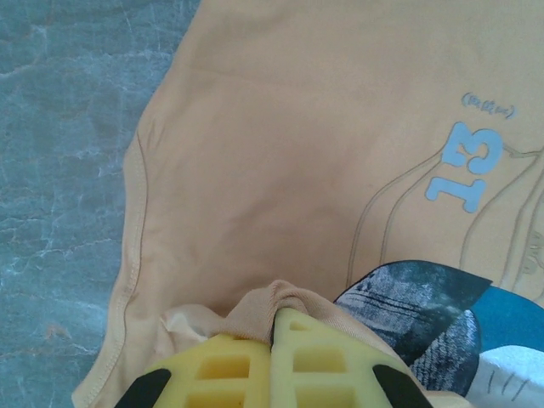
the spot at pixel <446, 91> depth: 176 millimetres
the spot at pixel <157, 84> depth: 201 millimetres
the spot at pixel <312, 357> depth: 71 millimetres
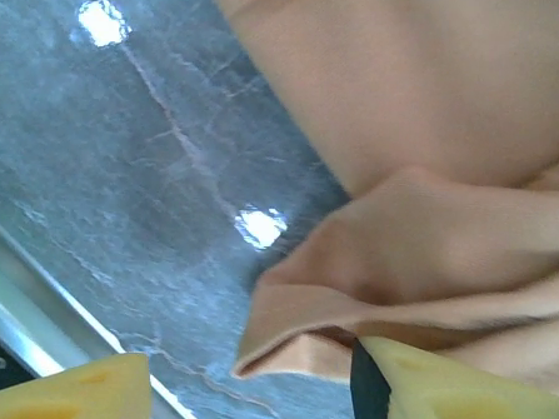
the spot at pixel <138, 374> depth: 86 millimetres
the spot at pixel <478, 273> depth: 101 millimetres
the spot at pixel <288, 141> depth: 101 millimetres
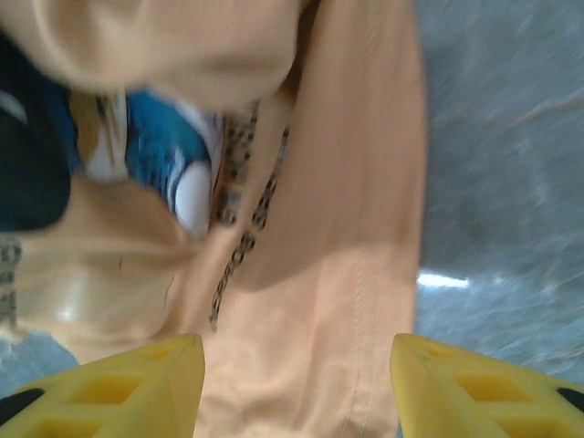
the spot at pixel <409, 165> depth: 108 millimetres
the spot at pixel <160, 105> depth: 90 millimetres
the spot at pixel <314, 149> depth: 112 millimetres
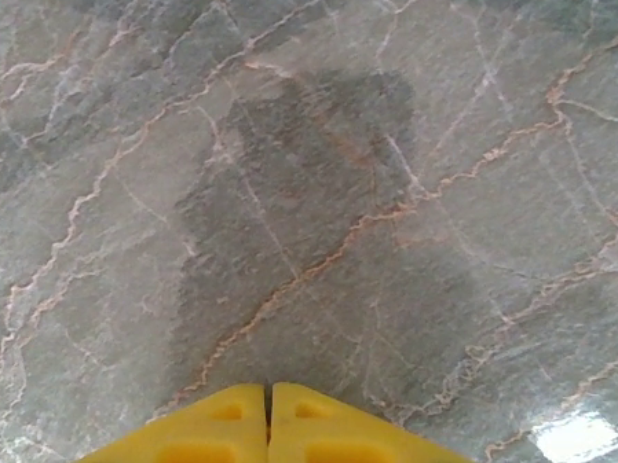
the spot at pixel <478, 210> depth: 91 millimetres
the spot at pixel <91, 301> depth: 95 millimetres
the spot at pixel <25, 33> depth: 87 millimetres
